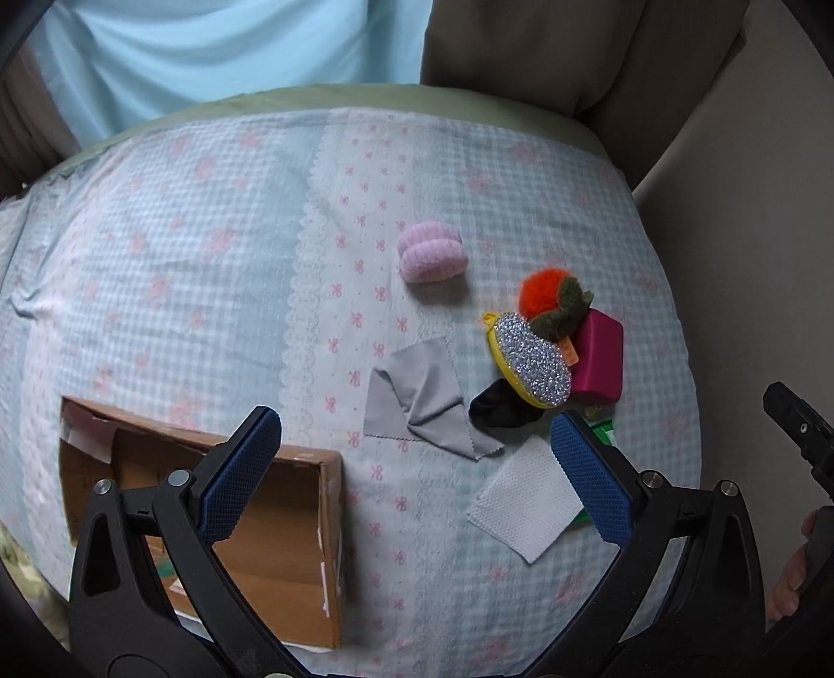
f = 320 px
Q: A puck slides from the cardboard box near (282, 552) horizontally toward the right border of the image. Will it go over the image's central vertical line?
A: Yes.
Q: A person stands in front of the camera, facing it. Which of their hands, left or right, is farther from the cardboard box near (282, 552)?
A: Left.
